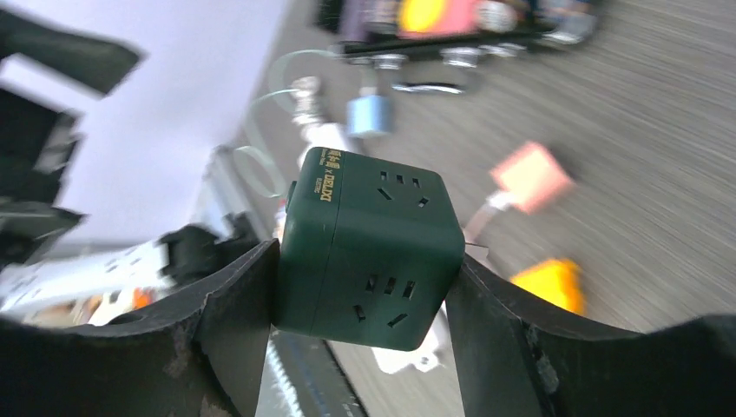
The real-world width of the dark green cube adapter is close to 55 mm.
The depth of the dark green cube adapter is 114 mm.
